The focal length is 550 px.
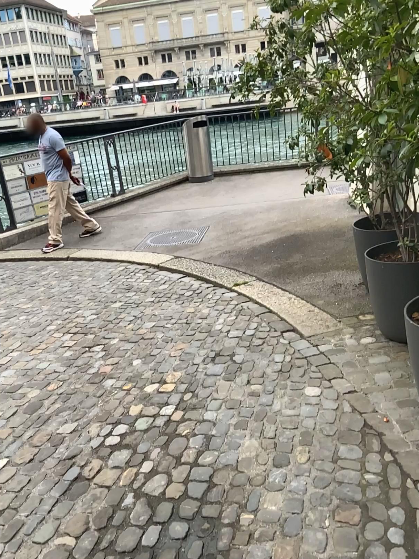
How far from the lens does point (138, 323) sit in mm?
4199

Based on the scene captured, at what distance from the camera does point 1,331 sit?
171 inches

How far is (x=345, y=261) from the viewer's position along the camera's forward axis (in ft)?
16.1

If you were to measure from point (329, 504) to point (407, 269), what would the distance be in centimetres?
154

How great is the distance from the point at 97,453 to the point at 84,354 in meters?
1.23

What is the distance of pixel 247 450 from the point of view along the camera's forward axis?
8.13 ft

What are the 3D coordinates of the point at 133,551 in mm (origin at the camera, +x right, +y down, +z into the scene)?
(-278, 995, 1987)

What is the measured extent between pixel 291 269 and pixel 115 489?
3038 millimetres

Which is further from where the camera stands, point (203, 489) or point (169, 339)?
point (169, 339)

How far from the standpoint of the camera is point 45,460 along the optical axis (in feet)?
8.52

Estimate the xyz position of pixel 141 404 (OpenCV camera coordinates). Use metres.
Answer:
(-0.38, 0.69, 3.01)

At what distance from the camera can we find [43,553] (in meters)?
2.02

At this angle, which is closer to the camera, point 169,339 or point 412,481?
point 412,481

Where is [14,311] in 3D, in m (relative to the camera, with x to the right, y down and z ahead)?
(-1.70, 0.27, 4.78)

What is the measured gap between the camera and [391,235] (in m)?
3.77

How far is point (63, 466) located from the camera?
2539 mm

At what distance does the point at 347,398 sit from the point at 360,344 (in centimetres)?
65

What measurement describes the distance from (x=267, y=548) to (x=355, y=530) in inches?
13.0

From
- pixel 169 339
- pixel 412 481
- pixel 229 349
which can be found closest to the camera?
pixel 412 481

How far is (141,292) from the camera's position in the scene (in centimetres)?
494

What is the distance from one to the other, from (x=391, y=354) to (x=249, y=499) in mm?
1464

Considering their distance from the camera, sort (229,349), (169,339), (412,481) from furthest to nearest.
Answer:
1. (169,339)
2. (229,349)
3. (412,481)

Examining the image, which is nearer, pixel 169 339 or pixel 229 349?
pixel 229 349
